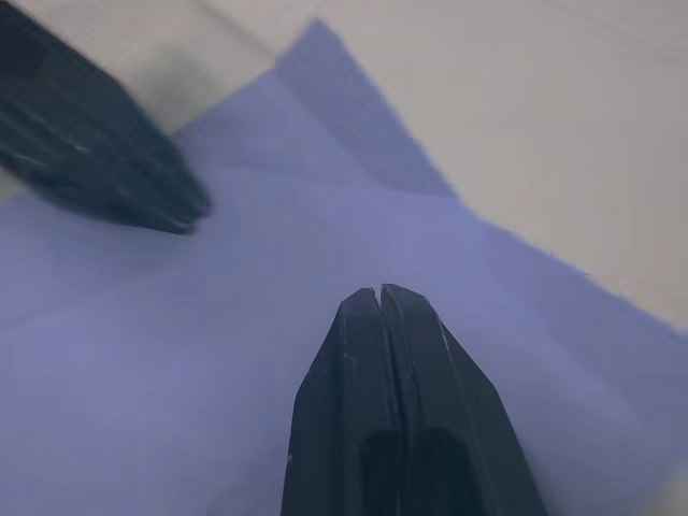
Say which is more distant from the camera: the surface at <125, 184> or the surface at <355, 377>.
The surface at <125, 184>
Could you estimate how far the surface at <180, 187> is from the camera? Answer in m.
0.107 meters
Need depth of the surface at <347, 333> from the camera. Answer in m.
0.070 meters
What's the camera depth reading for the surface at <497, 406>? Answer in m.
0.062 meters
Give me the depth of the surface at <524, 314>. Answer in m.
0.100 meters
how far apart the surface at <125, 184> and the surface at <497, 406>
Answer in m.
0.093 meters
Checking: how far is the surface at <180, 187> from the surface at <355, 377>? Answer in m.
0.071 meters
